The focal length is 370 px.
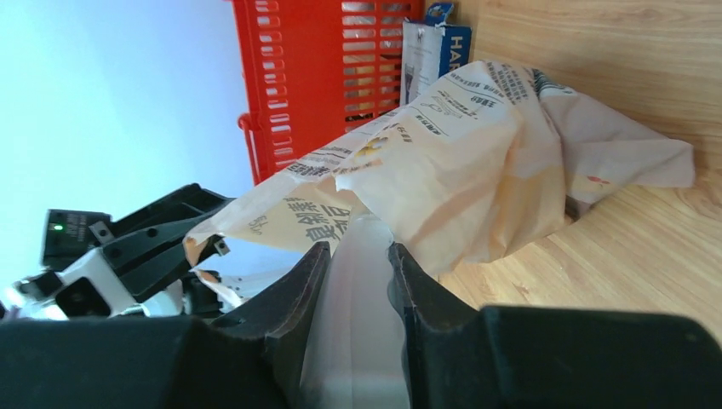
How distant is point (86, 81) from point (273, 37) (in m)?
0.546

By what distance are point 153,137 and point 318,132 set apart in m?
0.520

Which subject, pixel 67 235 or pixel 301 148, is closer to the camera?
pixel 67 235

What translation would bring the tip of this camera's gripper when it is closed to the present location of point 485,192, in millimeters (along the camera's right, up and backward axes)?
(74, 23, -44)

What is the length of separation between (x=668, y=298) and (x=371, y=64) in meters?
0.392

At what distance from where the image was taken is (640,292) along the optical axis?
231mm

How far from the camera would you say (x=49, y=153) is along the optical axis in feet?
2.547

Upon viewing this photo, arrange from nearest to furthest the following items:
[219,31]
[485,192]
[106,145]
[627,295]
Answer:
[485,192], [627,295], [219,31], [106,145]

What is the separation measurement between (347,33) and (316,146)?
0.487 feet

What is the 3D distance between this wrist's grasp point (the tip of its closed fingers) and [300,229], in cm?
5.7

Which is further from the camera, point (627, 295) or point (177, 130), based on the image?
point (177, 130)

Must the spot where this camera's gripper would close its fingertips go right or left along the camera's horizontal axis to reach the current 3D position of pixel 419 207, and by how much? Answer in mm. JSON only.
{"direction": "right", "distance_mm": 35}

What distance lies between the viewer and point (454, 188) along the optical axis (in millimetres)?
178

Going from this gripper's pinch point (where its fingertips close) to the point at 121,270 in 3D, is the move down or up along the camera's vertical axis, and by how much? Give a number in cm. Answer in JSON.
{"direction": "down", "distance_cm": 4.0}

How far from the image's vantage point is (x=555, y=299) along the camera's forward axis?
0.308 metres

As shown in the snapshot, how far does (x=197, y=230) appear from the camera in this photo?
0.827 feet

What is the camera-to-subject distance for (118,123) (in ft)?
2.568

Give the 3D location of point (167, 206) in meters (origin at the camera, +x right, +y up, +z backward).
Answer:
(-0.176, -0.004, -0.336)

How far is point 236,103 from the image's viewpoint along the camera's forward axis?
0.826 meters

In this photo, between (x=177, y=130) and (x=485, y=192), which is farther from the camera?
(x=177, y=130)

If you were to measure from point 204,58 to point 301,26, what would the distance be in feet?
1.425

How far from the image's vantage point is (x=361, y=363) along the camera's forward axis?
82mm

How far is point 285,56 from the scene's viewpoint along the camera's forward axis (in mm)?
436

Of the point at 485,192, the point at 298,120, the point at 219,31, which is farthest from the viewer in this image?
the point at 219,31

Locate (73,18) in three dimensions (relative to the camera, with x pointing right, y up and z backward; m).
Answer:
(-0.529, 0.343, -0.675)

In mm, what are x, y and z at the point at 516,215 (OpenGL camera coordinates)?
(99, -8, -227)

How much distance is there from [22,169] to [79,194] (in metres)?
0.111
